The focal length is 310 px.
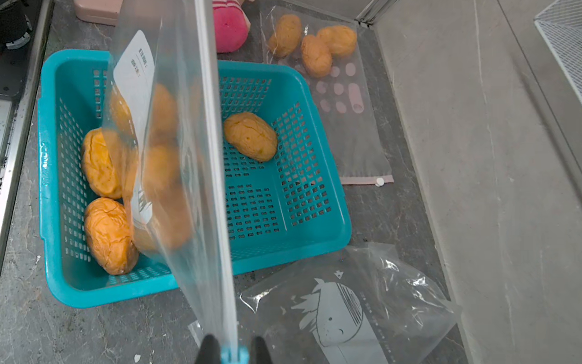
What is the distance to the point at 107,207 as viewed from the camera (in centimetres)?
32.0

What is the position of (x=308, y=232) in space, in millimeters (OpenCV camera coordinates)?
(21, 69, 461)

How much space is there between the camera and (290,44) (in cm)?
60.1

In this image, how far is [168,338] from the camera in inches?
14.28

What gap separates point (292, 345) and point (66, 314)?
29.4 centimetres

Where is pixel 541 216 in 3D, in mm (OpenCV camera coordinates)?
(385, 49, 561)

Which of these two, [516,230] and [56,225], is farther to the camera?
[516,230]

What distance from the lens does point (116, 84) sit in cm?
22.0

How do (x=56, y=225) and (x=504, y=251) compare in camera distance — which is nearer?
(x=56, y=225)

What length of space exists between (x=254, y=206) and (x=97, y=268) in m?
0.232

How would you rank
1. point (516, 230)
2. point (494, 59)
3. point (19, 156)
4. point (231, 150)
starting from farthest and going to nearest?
point (494, 59)
point (516, 230)
point (231, 150)
point (19, 156)

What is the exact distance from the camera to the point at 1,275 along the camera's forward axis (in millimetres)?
294

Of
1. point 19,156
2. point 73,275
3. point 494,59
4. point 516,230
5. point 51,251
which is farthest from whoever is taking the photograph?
point 494,59

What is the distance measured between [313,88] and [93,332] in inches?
20.71

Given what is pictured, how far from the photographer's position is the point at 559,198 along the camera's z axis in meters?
0.545

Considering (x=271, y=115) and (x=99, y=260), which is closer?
(x=99, y=260)

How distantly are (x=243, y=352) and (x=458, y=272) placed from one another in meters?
0.673

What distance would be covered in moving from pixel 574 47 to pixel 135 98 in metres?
0.567

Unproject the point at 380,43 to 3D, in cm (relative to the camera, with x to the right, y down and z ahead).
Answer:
(22.9, -34.2, 85.9)

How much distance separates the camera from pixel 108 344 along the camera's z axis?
328 millimetres

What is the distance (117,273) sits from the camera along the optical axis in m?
0.314

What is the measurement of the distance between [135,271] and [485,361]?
24.17 inches

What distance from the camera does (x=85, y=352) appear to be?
1.031ft
